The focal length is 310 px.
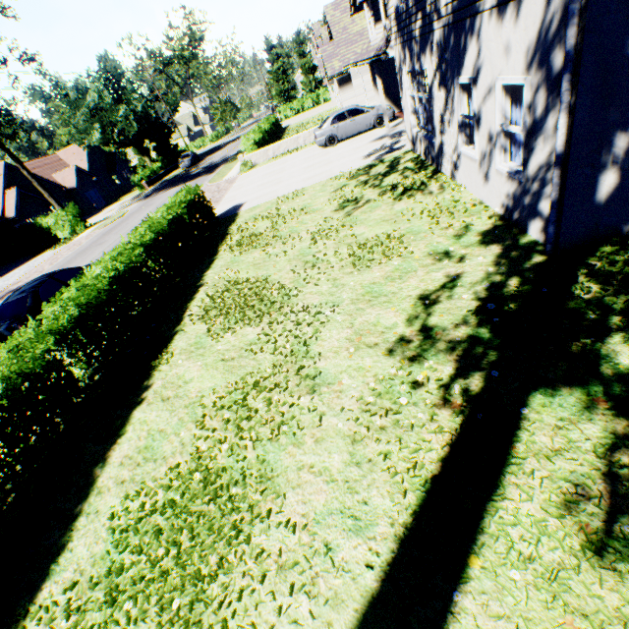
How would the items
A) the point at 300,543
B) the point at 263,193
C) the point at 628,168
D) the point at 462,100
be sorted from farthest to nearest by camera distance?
the point at 263,193 → the point at 462,100 → the point at 628,168 → the point at 300,543

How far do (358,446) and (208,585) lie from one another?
83.8 inches

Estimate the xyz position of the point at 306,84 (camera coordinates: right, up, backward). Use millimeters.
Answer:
(-1644, 45343, -61875)

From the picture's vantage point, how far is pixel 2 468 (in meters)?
5.04

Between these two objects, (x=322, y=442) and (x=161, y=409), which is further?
(x=161, y=409)

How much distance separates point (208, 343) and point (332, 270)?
3.29 metres

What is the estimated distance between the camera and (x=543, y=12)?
13.6ft

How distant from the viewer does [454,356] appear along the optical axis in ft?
14.7

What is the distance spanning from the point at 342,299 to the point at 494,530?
14.5 feet

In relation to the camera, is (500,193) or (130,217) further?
(130,217)

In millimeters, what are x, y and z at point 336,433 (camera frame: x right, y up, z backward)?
(293, -1581, -4164)

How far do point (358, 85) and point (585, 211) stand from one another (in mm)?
27038

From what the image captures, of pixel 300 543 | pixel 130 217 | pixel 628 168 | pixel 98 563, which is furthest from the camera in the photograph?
pixel 130 217

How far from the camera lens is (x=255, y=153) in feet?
79.3

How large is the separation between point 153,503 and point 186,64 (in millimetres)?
79111

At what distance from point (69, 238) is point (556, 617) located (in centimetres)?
3710

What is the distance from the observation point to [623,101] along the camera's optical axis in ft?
13.3

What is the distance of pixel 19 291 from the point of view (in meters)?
10.2

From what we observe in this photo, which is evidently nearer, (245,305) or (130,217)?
(245,305)

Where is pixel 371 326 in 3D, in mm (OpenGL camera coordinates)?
(1014, -217, -5547)

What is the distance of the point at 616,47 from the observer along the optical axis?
372 cm

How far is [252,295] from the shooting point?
7.92 m

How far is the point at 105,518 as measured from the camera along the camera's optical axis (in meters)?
4.38
